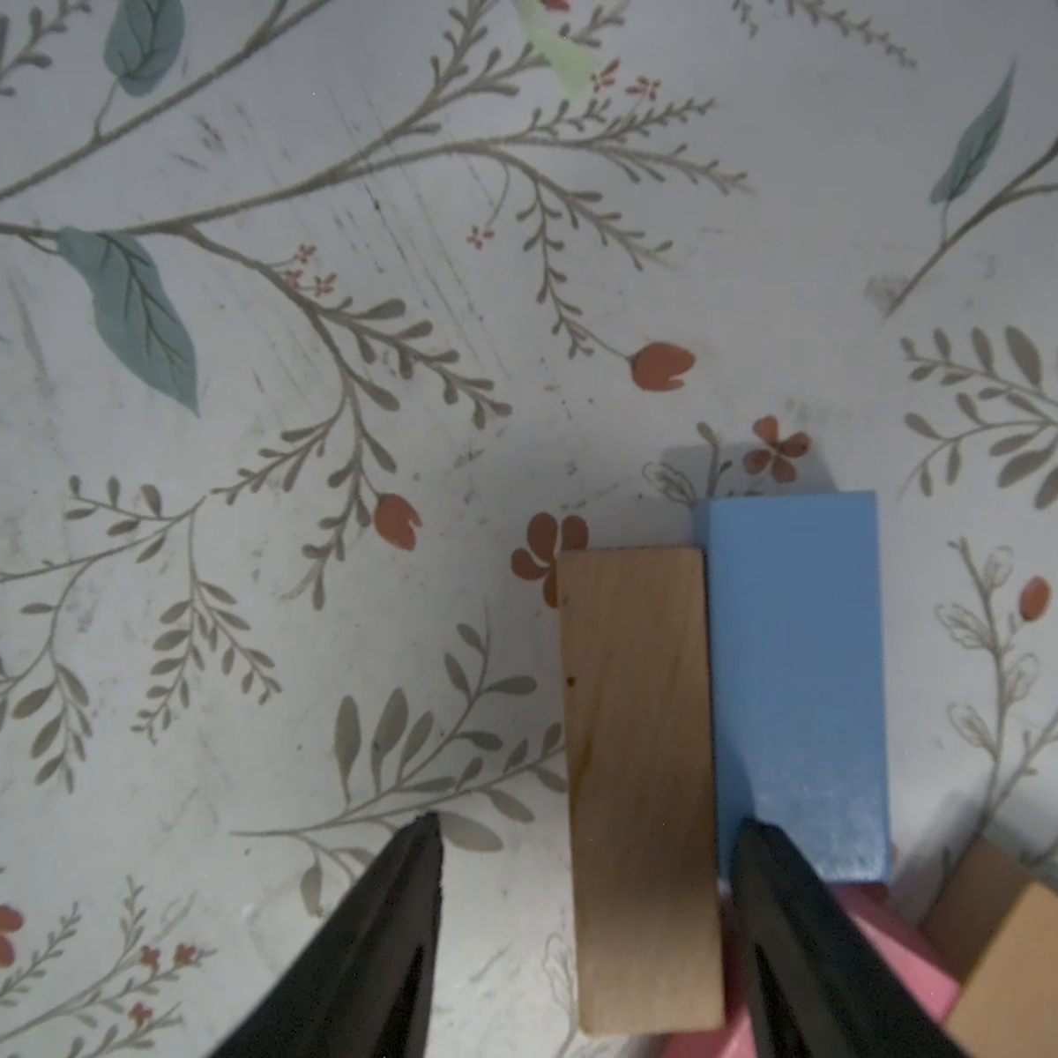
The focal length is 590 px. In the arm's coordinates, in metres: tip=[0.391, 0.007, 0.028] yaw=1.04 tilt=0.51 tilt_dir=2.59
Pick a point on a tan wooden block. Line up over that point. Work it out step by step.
Tan wooden block: pixel (635, 626)
Spot straight below the gripper: (600, 841)
Gap right in the image: about 0.006 m
Gap up in the image: about 0.034 m
Image right, in the arm's axes = (cos(yaw), sin(yaw)) = (cos(1.04), sin(1.04)) = (0.506, 0.862)
Image up, in the arm's axes = (-sin(yaw), cos(yaw)) = (-0.862, 0.506)
Move = gap right * image right + gap up * image up = 0.006 * (0.506, 0.862) + 0.034 * (-0.862, 0.506) = (-0.026, 0.022) m
Goal = tip + move = (0.391, 0.007) + (-0.026, 0.022) = (0.365, 0.029) m
Distance to move = sqrt((-0.026)^2 + 0.022^2) = 0.034 m
Lined up before the move (within 0.02 m)? 0.034 >= 0.02, so no
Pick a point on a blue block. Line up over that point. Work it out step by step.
Blue block: pixel (793, 548)
Spot straight below the gripper: (600, 841)
Gap right in the image: about 0.032 m
Gap up in the image: about 0.046 m
Image right, in the arm's axes = (cos(yaw), sin(yaw)) = (cos(1.04), sin(1.04)) = (0.506, 0.862)
Image up, in the arm's axes = (-sin(yaw), cos(yaw)) = (-0.862, 0.506)
Move = gap right * image right + gap up * image up = 0.032 * (0.506, 0.862) + 0.046 * (-0.862, 0.506) = (-0.023, 0.051) m
Goal = tip + move = (0.391, 0.007) + (-0.023, 0.051) = (0.368, 0.058) m
Distance to move = sqrt((-0.023)^2 + 0.051^2) = 0.056 m
Lined up before the move (within 0.02 m)? 0.056 >= 0.02, so no
